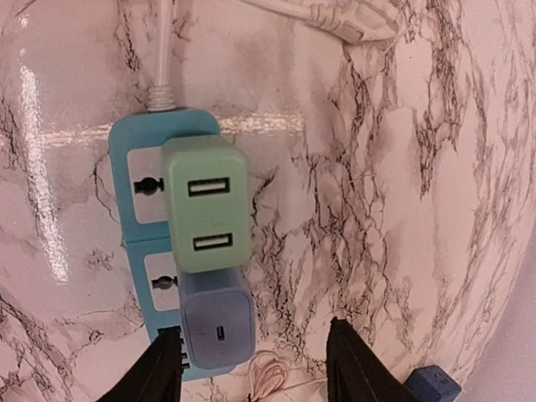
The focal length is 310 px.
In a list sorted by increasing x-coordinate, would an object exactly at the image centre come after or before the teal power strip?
After.
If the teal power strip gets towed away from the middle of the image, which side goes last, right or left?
Right.
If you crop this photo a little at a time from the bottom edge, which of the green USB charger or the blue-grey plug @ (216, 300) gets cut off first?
The blue-grey plug.
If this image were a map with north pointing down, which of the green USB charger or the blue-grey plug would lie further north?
The blue-grey plug.
